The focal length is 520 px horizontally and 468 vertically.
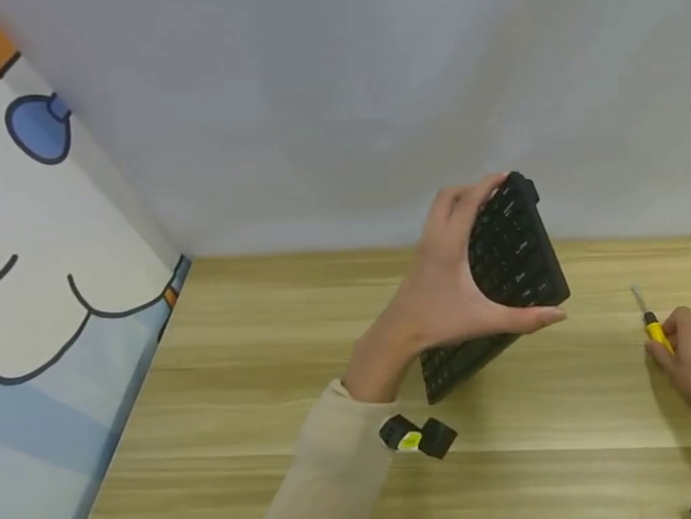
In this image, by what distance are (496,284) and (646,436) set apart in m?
0.329

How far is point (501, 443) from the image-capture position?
577 mm

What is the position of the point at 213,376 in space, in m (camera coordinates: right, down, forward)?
(-0.153, 0.154, 0.690)

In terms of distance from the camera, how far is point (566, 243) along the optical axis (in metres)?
0.630

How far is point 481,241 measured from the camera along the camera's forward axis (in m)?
0.429

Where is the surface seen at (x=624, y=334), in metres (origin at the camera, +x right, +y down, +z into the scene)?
(0.345, 0.106, 0.604)

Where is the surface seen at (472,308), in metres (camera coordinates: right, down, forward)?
(0.089, 0.038, 0.361)

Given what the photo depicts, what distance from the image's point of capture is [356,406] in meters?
0.387

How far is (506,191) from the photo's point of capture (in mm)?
397

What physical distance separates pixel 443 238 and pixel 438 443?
17.5cm

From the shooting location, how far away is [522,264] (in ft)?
1.195

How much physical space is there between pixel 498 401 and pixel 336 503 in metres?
0.297

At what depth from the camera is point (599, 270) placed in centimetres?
62.1

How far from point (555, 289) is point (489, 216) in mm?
108

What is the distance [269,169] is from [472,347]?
0.347 m

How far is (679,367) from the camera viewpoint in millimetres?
469

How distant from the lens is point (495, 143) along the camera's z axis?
1.847ft

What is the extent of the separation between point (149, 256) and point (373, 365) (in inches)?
17.71
